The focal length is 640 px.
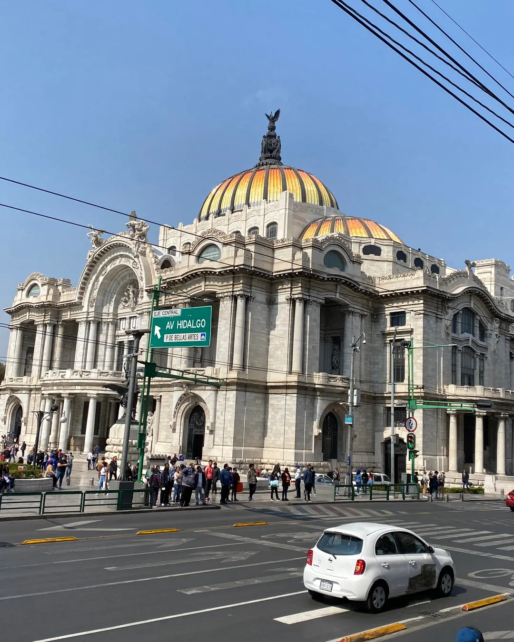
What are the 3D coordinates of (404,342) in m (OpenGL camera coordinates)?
(10.44, -1.53, -45.34)

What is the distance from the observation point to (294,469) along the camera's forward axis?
45156 mm

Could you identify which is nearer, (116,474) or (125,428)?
(125,428)

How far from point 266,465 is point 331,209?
93.0 ft

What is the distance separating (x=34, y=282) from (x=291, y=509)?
54343mm

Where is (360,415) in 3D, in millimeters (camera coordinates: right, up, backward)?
(8536, -7754, -52688)

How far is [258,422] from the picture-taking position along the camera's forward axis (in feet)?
159

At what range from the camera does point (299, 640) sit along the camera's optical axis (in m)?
9.22

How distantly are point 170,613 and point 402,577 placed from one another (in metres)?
4.25

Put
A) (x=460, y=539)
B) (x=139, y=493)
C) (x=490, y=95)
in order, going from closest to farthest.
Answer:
(x=490, y=95)
(x=460, y=539)
(x=139, y=493)

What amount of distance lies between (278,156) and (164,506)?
5939 cm

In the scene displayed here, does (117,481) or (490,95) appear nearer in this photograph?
(490,95)

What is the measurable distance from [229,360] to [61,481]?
60.2 ft

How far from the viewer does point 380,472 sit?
51.7 metres

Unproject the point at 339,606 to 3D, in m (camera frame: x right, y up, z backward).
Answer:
(1.47, -5.09, -11.46)

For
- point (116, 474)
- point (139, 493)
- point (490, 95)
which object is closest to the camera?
point (490, 95)

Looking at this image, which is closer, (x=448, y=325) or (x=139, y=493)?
(x=139, y=493)

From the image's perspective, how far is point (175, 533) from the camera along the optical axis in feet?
65.1

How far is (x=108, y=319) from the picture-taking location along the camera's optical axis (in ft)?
216

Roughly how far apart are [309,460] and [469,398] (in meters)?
14.9

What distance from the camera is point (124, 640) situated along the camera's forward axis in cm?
885

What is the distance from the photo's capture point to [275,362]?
49312 millimetres

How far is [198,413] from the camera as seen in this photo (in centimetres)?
5100
